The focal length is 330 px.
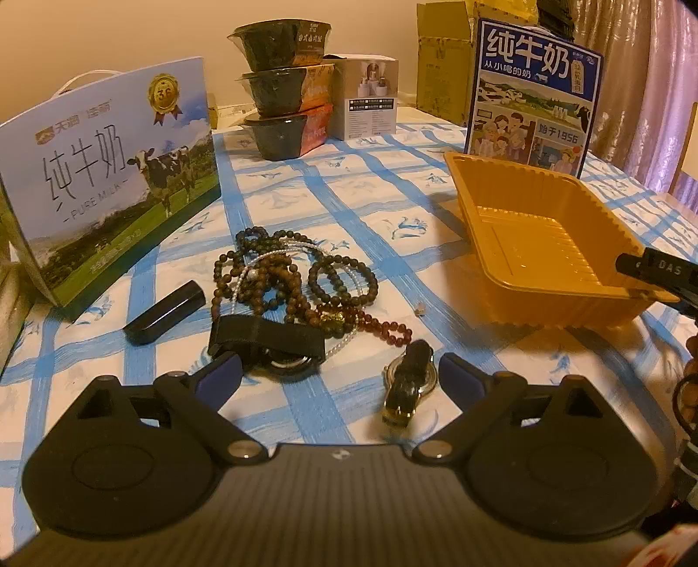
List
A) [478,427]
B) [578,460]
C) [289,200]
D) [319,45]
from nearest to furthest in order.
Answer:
[578,460] → [478,427] → [289,200] → [319,45]

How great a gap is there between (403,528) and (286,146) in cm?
56.2

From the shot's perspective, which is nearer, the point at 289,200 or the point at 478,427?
the point at 478,427

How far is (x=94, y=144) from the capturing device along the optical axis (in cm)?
21.4

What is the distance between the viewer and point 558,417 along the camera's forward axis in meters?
0.06

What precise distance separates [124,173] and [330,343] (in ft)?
0.84

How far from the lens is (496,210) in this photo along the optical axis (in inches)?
15.41

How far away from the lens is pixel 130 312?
24.5cm

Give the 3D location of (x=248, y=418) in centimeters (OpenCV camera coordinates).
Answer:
(-5.5, 8.6, 17.9)

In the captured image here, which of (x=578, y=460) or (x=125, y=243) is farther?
(x=125, y=243)

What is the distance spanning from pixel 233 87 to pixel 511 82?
93.6 centimetres

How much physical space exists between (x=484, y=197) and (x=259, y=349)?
34.0 cm

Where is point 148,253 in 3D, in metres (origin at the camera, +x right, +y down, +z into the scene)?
(-0.213, -0.026, 0.316)

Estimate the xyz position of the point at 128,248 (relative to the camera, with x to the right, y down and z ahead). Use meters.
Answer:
(-0.221, -0.030, 0.288)

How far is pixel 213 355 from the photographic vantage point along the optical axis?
192 millimetres

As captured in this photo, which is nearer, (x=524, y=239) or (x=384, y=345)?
(x=384, y=345)

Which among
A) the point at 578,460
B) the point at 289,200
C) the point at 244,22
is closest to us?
the point at 578,460

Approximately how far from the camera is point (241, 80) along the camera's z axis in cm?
46.8

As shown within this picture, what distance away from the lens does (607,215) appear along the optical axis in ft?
0.91

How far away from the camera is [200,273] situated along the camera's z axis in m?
0.29

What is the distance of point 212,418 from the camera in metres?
0.07

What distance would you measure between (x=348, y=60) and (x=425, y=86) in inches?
20.03

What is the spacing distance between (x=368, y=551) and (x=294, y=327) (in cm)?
17.5
